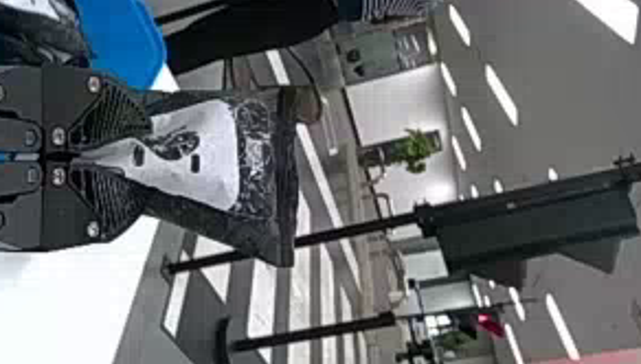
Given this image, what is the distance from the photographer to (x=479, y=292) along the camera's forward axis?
9.120 metres

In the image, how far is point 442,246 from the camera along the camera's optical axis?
1.896 m

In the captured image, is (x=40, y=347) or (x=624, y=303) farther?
(x=624, y=303)

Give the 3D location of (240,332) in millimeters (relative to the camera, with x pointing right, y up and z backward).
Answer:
(-458, -851, -2741)

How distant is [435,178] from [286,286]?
4720 millimetres

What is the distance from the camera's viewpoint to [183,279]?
7.419ft

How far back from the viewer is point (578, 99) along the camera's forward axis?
4093 millimetres

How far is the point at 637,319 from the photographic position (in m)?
4.054

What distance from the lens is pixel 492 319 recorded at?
786.1 centimetres

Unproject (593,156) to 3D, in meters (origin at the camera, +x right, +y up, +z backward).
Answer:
(2.298, 0.218, -4.084)

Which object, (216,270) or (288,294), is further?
(288,294)

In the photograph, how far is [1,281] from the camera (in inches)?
15.37

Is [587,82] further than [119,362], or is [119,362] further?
[587,82]

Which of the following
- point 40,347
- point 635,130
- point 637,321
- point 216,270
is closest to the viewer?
point 40,347

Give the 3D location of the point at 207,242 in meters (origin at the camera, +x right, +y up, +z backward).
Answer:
(-0.623, -0.329, -2.619)

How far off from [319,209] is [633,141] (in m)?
3.257

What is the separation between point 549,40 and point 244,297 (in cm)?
352.1

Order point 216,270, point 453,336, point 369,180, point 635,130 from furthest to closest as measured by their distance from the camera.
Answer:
point 453,336, point 369,180, point 635,130, point 216,270

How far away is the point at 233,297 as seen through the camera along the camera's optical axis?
2768mm

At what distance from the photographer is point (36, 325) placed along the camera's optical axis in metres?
0.418

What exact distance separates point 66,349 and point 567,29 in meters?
4.436

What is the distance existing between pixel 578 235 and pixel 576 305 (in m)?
4.399

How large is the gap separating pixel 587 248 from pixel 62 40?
1.929 metres
